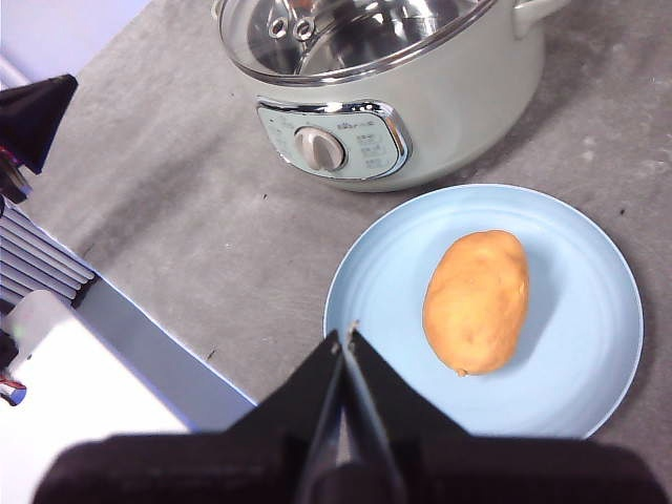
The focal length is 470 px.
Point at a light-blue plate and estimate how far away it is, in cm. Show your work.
Pixel: (568, 377)
Endpoints: (377, 221), (625, 391)
Span in pixels = √((625 − 377)² + (391 − 221)²) = 301 px
Physical span ≈ 19.6 cm
Depth = focal length × physical span ÷ span in pixels = 470 × 19.6 ÷ 301 = 30.6 cm
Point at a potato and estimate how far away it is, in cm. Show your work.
Pixel: (475, 310)
Endpoints: (476, 233), (476, 373)
Span in pixels = 373 − 233 = 140 px
Physical span ≈ 8.7 cm
Depth = focal length × physical span ÷ span in pixels = 470 × 8.7 ÷ 140 = 29.2 cm
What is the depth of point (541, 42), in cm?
35.2
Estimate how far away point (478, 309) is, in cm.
27.5
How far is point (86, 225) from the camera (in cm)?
53.5
